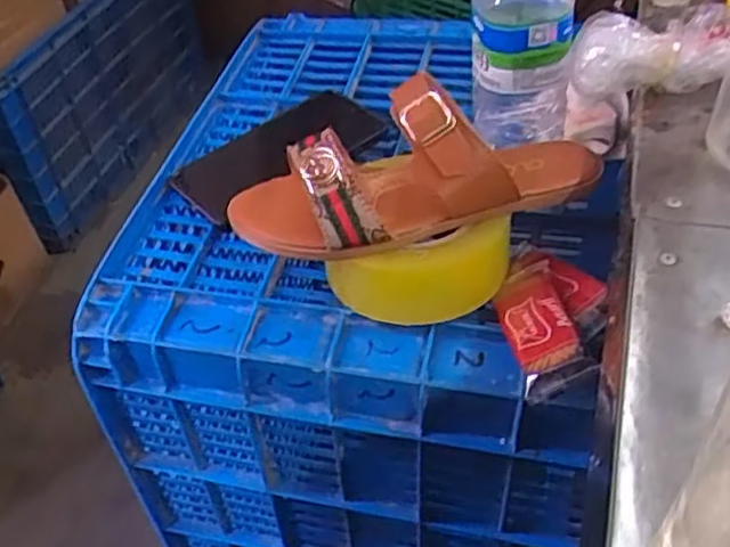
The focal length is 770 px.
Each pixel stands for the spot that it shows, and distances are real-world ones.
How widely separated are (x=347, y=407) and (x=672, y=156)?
0.25 meters

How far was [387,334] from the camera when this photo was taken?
1.597 feet

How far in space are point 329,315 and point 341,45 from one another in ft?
1.13

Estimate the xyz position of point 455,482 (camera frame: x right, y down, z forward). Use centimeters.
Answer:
(6.1, 14.2, 52.1)

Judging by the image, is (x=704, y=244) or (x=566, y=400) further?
(x=566, y=400)

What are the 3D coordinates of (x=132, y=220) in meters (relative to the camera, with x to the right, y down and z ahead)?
(-0.178, -0.041, 0.589)

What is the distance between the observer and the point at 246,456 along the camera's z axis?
1.887ft

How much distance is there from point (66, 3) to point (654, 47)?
1327 millimetres

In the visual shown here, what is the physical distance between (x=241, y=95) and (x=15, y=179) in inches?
36.09

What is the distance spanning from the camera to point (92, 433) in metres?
1.21

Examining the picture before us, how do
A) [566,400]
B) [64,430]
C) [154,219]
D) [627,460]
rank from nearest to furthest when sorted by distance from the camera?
[627,460], [566,400], [154,219], [64,430]

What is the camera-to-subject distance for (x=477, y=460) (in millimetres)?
490

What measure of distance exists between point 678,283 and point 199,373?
303mm

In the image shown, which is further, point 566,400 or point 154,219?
point 154,219

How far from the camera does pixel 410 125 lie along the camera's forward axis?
0.46 m

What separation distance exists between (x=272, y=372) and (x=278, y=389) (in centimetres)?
1.9

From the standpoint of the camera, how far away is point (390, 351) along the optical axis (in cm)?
48.3

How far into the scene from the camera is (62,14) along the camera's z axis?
145.4 cm

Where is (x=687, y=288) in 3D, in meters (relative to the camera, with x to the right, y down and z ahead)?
(0.150, 0.007, 0.357)

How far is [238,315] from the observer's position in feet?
1.67

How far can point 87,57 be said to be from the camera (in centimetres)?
153.5

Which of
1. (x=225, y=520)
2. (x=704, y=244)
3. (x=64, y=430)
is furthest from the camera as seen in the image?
(x=64, y=430)

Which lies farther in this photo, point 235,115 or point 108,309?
point 235,115
